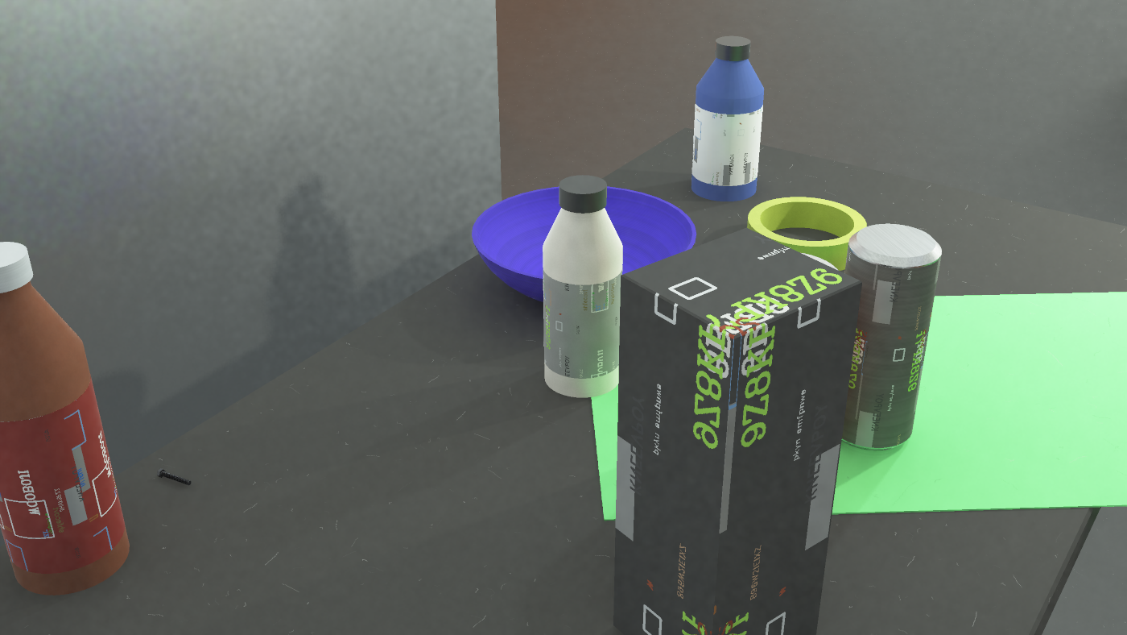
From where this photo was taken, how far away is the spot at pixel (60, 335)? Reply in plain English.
That's 23.7 inches.

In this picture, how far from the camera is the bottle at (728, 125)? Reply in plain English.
About 41.5 inches from the camera.

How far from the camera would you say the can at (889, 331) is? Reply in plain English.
The can at (889, 331) sits about 28.0 inches away.

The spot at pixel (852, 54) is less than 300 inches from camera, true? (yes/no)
Yes.

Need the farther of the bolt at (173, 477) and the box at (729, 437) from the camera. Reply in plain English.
The bolt, it's more distant.

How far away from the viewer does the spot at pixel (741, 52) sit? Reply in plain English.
The camera is 40.9 inches from the spot at pixel (741, 52).

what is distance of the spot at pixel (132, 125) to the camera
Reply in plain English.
38.7 inches from the camera.

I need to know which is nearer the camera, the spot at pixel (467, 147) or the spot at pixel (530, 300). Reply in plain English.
Closer: the spot at pixel (530, 300)

